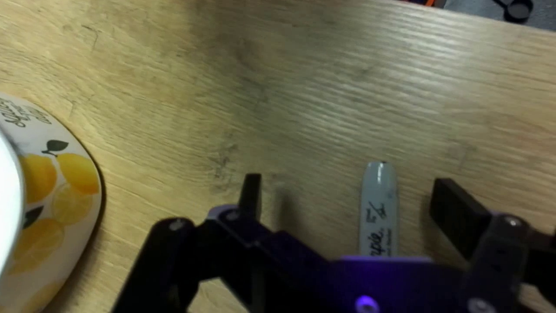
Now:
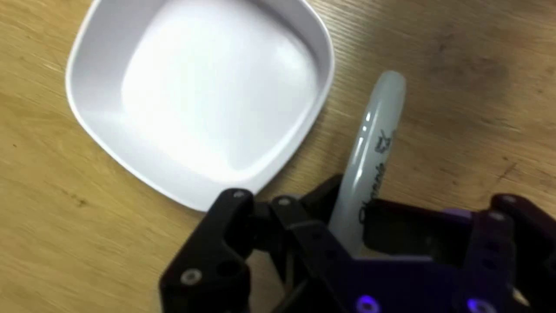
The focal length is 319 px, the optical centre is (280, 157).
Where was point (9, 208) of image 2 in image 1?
out of view
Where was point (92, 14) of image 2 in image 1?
out of view
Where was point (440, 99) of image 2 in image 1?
hidden
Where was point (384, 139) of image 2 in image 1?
moved
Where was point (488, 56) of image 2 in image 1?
[277, 170]
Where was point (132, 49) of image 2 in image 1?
out of view
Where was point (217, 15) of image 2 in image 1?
hidden
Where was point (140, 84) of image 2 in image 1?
out of view
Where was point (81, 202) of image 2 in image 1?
out of view
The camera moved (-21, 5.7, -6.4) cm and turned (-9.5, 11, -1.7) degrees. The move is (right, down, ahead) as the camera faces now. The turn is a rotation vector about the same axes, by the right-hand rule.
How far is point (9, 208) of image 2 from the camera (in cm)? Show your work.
Same point in image 1: out of view, so can't triangulate
Depth ≈ 32.2 cm
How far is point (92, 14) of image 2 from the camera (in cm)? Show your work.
Same point in image 1: out of view, so can't triangulate
Depth ≈ 23.4 cm
